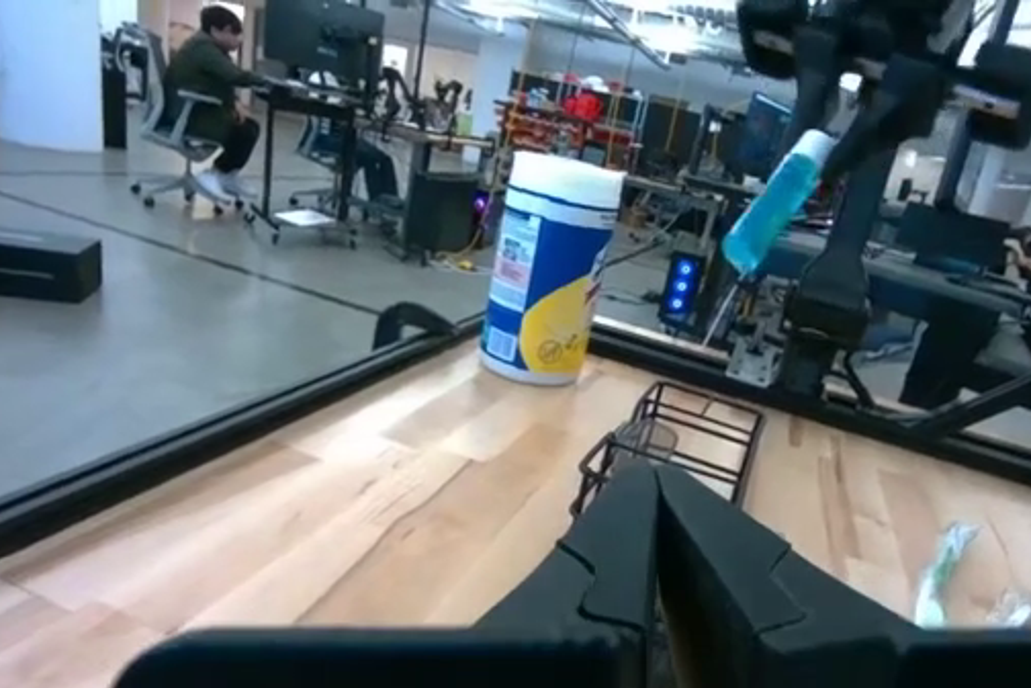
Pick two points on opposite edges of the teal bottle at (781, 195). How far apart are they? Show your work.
Physical span ≈ 9.7 cm
Edge pixels: (733, 265), (825, 135)
Apparent span = √((825 - 733)² + (265 - 135)²) = 159 px
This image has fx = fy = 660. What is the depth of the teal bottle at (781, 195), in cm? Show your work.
Depth = focal length × physical span / apparent span = 660 × 9.7 / 159 = 40.3 cm
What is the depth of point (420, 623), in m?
0.350
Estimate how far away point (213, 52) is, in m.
3.532
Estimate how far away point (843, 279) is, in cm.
70.0
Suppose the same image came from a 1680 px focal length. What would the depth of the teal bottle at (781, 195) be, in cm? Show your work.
Depth = focal length × physical span / apparent span = 1680 × 9.7 / 159 = 102.5 cm
